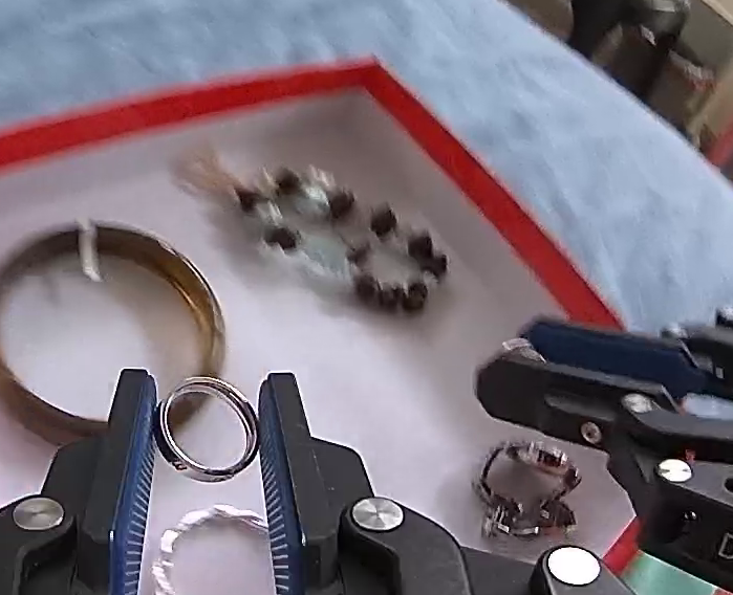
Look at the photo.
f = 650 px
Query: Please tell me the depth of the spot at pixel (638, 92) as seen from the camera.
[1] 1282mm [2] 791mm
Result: 1
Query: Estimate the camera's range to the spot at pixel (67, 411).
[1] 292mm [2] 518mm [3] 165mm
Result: 3
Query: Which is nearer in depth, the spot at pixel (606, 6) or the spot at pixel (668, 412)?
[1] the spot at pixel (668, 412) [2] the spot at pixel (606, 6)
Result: 1
